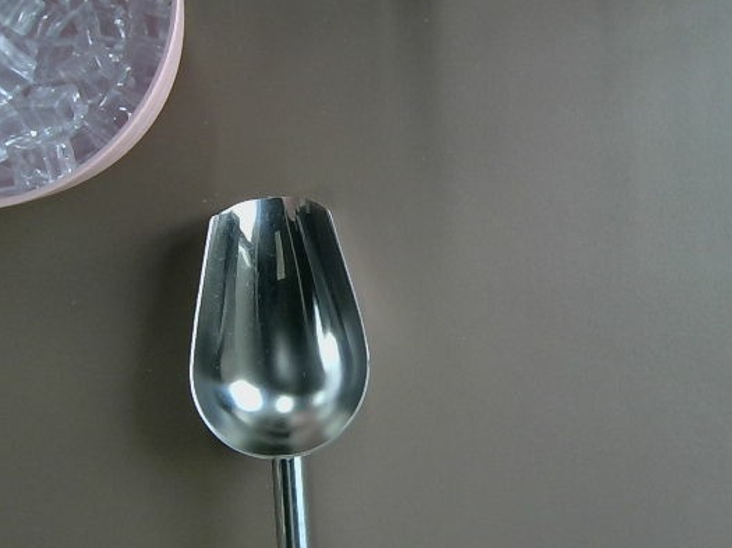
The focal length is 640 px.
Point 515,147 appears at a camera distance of 15.5 in.
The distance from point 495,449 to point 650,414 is 3.8 in.
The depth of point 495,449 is 15.6 in.
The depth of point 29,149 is 12.5 in.
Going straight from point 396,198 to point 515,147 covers 3.1 in.
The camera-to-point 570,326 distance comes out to 15.6 in.
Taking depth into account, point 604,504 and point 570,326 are 4.3 in apart.
